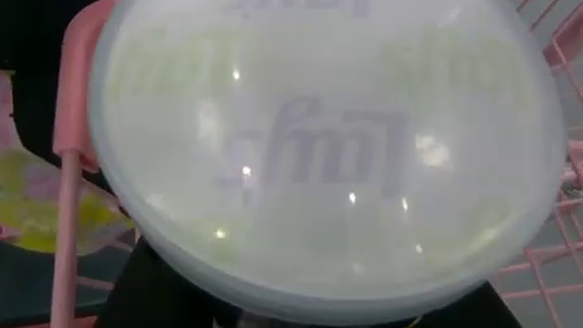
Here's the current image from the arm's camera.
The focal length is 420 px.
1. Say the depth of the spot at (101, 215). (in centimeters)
33.0 centimeters.
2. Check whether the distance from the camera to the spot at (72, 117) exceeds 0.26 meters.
Nope.
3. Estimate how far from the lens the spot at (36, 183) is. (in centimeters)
26.2 centimeters.
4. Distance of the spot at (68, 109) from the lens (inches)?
6.8 inches.
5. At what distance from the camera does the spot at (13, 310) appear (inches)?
14.2 inches.
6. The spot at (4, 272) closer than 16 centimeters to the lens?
Nope.
